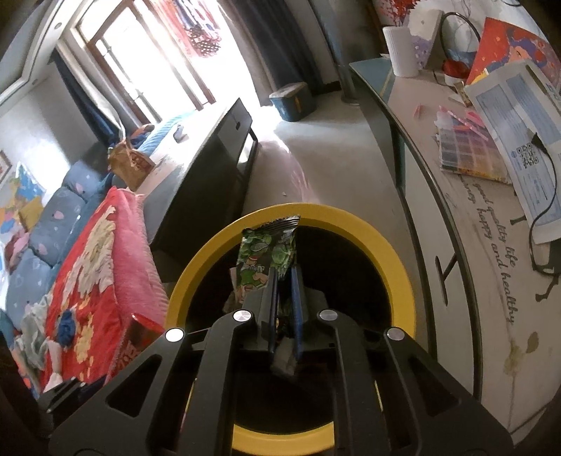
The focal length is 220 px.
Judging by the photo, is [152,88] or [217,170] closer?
[217,170]

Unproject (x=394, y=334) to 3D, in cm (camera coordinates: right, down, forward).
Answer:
(4.2, 4.0, 6.4)

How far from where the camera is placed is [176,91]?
1.992 metres

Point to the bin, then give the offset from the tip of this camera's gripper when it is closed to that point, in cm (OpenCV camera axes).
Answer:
(396, 267), offset (9.6, 0.0, 3.1)

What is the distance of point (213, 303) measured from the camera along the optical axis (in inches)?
10.77

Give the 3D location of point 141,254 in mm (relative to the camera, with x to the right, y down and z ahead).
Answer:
(-297, 66, 389)

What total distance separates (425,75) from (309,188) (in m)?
0.758

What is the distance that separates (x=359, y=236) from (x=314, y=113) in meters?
1.641

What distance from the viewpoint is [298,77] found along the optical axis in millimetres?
1523

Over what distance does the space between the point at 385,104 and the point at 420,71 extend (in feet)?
1.088

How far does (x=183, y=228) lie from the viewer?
681mm

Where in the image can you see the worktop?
[491, 225]

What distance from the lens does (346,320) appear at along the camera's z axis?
73 millimetres

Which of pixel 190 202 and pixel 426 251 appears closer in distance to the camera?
pixel 426 251

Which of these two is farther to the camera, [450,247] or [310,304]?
[450,247]

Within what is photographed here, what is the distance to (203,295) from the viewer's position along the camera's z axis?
26.5 cm

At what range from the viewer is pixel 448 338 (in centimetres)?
27.0

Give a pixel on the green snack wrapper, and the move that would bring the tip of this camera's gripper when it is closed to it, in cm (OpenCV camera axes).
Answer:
[268, 253], offset (-0.8, -1.8, 0.3)

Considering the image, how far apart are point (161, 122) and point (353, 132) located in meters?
1.997

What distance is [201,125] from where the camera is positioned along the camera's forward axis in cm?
111.7
